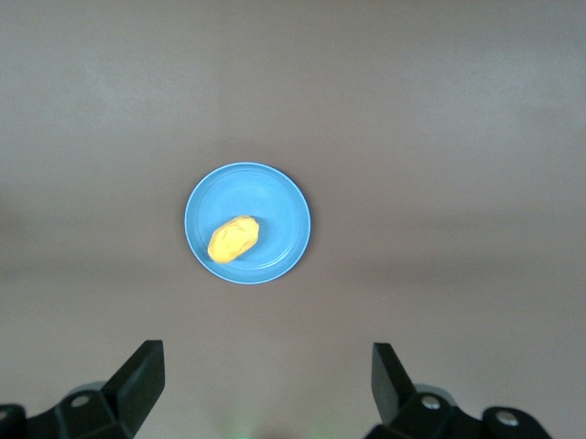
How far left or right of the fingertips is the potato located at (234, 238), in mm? Left by 76 millimetres
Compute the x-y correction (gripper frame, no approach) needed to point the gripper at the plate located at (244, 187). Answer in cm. Left by 6.6 centimetres; up by 6.5 centimetres
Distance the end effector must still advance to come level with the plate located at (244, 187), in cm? 41.5 centimetres
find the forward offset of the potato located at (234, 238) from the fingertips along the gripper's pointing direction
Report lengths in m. 0.370 metres
